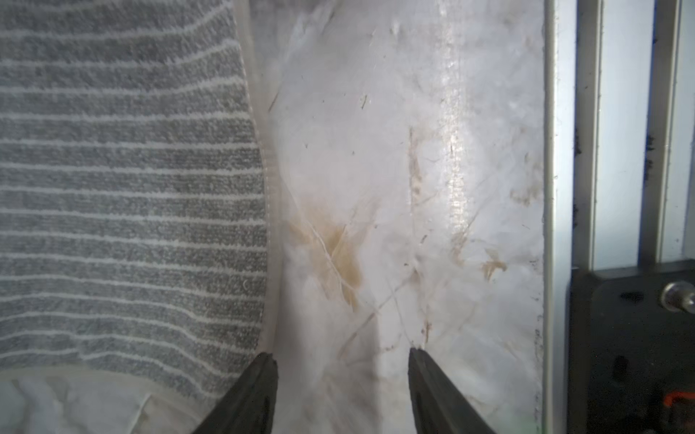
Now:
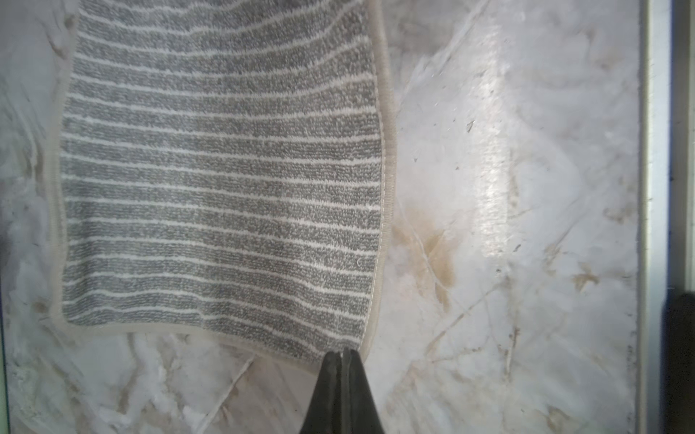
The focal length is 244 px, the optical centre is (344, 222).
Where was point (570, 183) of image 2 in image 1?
[475, 163]
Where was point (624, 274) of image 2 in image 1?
[531, 258]
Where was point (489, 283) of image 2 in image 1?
[398, 278]
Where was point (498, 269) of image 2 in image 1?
[406, 263]
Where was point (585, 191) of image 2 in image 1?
[491, 171]
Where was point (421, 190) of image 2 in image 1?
[315, 181]
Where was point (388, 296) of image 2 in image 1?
[292, 302]
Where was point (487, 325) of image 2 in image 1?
[398, 322]
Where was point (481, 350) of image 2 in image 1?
[394, 348]
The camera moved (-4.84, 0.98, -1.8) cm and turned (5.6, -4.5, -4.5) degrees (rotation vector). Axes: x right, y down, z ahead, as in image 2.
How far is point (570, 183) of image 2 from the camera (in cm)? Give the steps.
In image 1: (475, 163)
Lens distortion: small
Corrected for the turn = (475, 163) rotated by (-5.6, 4.5, 4.5) degrees = (502, 197)
Parallax in x = 502 - 570 = -68 px
Pixels from centre = 502 - 344 = 158 px
Depth = (focal length * move right - pixels from centre * move ahead) / parallax = (244 * (-4.84) - 158 * (-1.8)) / (-68) = (-1180.96 - (-284.4)) / (-68) = -896.56 / (-68) = 13.2 cm
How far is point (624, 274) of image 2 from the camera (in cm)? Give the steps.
In image 1: (531, 258)
Lens distortion: small
Corrected for the turn = (531, 258) rotated by (-5.6, 4.5, 4.5) degrees = (564, 303)
Parallax in x = 564 - 624 = -60 px
Pixels from centre = 564 - 344 = 220 px
Depth = (focal length * move right - pixels from centre * move ahead) / parallax = (244 * (-4.84) - 220 * (-1.8)) / (-60) = (-1180.96 - (-396)) / (-60) = -784.96 / (-60) = 13.1 cm
